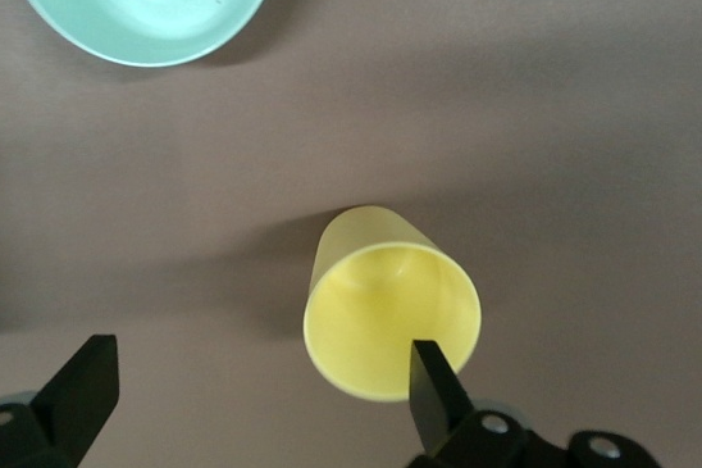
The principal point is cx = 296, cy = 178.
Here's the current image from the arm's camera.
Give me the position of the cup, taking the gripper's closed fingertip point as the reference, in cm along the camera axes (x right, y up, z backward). 6.1, -1.3, -10.1
